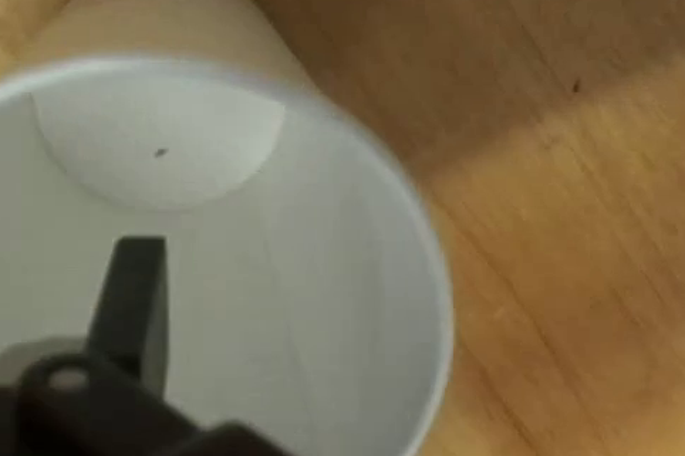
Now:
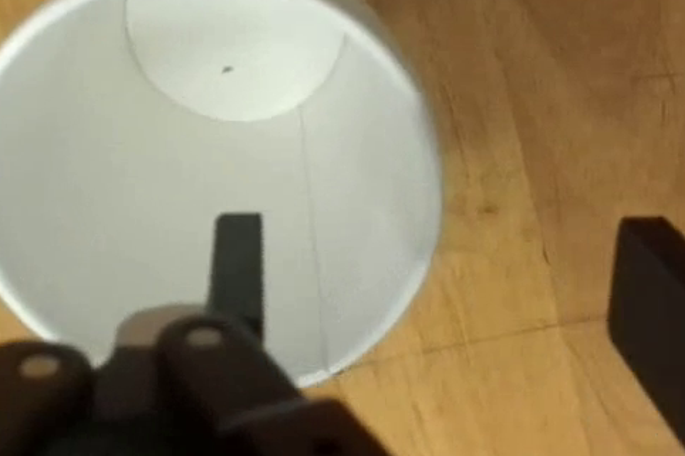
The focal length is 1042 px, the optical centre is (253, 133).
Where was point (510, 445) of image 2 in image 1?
out of view
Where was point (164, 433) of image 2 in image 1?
on the gripper
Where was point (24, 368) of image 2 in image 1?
on the gripper
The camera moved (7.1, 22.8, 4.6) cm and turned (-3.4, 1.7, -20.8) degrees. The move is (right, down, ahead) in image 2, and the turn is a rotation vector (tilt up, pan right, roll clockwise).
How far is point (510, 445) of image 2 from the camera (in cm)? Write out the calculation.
In image 1: out of view, so can't triangulate
Depth ≈ 37.3 cm
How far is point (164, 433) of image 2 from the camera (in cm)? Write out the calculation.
In image 1: it moves with the camera, so can't triangulate
Depth ≈ 11.6 cm
